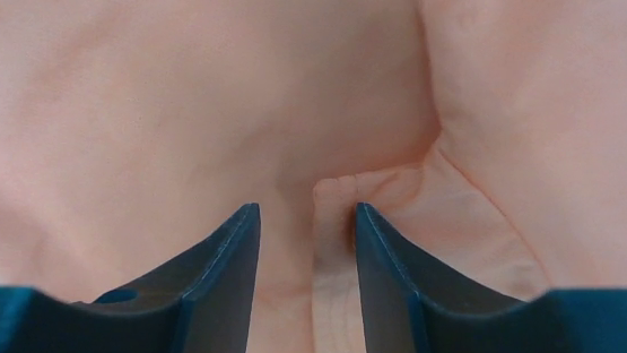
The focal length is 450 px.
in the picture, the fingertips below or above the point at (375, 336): above
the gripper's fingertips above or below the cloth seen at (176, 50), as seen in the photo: below
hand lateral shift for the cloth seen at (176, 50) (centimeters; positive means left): 4.7
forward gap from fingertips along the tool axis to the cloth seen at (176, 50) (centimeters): 5.0
